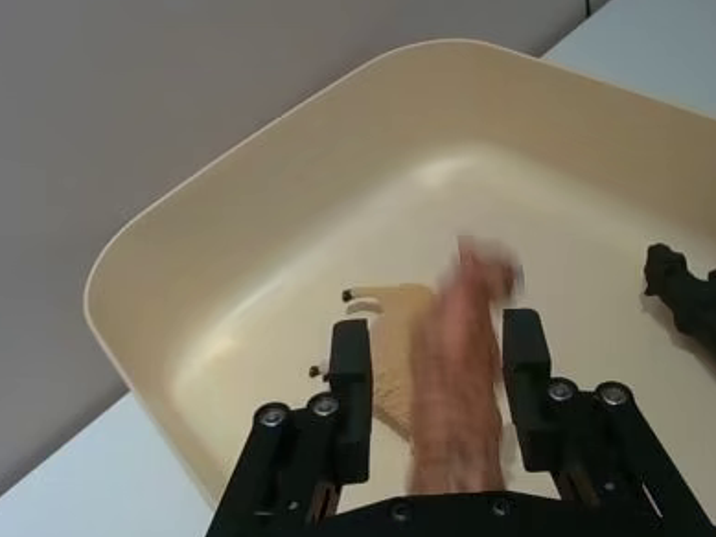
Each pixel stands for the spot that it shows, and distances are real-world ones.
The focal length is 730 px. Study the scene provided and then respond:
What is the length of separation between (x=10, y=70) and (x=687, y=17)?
43.9 cm

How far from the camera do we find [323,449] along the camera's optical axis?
0.15 m

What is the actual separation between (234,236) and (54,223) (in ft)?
0.29

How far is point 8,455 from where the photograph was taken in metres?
0.35

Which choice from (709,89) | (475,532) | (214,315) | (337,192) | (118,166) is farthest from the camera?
(709,89)

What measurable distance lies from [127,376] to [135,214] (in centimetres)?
9.2

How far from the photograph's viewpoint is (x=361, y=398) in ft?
0.53

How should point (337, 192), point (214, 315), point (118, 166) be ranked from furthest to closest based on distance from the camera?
point (337, 192) → point (214, 315) → point (118, 166)

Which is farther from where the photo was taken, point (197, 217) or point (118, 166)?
point (197, 217)

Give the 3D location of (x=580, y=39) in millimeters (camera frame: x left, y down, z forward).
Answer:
(-159, -163, 495)

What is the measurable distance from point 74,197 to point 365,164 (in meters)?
0.16

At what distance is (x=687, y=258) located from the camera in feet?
1.12

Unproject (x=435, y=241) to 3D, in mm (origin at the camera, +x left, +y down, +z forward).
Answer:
(-42, -15, 391)

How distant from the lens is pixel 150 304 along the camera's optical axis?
34.5 cm

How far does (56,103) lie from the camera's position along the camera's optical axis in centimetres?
28.8

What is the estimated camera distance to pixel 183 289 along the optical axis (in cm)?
36.0

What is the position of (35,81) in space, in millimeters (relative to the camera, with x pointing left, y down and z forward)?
(123, -72, 279)

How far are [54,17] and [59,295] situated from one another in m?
0.12

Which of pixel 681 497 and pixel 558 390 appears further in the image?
pixel 558 390

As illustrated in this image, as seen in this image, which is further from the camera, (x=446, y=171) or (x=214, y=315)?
(x=446, y=171)

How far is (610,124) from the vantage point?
33.8 cm

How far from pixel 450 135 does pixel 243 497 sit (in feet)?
1.03

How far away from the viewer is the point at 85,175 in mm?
310
